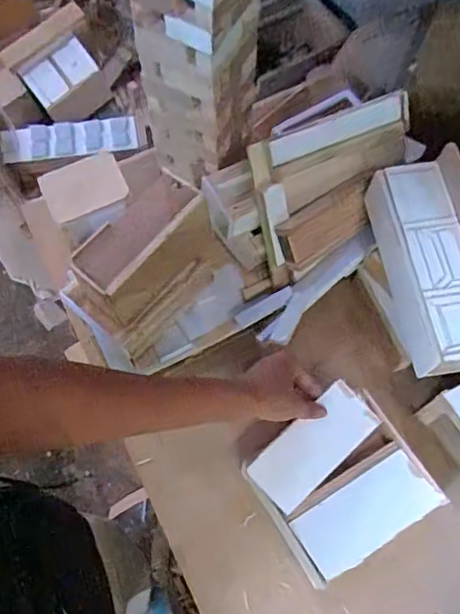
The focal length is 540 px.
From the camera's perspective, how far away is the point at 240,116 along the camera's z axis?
70.5 centimetres

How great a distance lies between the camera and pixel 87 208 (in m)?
0.69

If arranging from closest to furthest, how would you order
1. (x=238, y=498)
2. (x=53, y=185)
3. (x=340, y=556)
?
(x=340, y=556) < (x=238, y=498) < (x=53, y=185)

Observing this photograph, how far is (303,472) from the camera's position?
609 millimetres

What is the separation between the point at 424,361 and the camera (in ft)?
1.91

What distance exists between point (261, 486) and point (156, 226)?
1.048 feet

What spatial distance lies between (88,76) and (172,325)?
827 mm

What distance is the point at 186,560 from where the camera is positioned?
0.62 m

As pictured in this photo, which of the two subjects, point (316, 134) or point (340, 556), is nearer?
point (340, 556)

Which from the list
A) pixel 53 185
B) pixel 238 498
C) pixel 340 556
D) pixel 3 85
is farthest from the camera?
pixel 3 85

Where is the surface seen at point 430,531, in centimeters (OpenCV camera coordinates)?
(23.1, 26.2, 62.2)

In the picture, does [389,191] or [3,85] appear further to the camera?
[3,85]

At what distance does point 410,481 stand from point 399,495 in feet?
0.07

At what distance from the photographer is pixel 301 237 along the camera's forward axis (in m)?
0.64

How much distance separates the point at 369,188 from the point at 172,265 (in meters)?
0.25

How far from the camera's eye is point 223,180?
2.236ft

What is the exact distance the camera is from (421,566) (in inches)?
24.02

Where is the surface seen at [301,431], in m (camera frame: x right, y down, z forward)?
(0.081, 0.144, 0.617)

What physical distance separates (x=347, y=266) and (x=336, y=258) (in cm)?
1.7

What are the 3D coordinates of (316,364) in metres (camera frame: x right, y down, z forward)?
(0.114, 0.080, 0.738)

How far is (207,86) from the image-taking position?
59.9 cm

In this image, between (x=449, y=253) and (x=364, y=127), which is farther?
(x=364, y=127)

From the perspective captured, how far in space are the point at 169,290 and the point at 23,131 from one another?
0.67m
